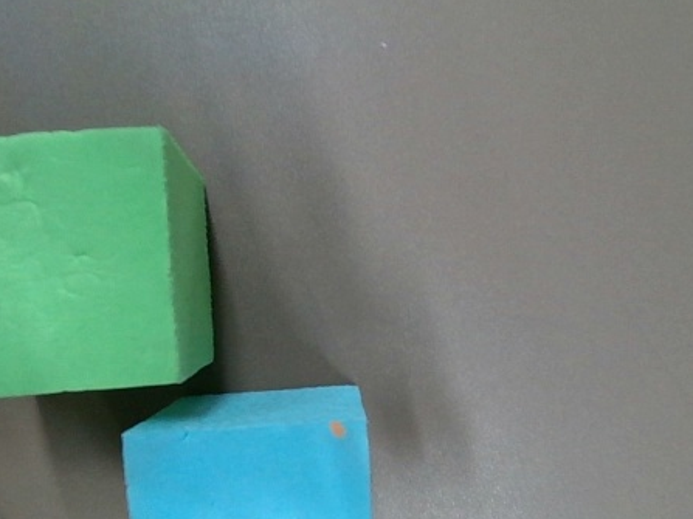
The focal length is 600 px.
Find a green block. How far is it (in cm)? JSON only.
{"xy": [58, 244], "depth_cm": 13.8}
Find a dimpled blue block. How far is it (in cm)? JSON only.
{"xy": [247, 482], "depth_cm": 14.3}
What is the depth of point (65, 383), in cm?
13.9
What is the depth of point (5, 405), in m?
0.192
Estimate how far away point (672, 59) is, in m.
0.208
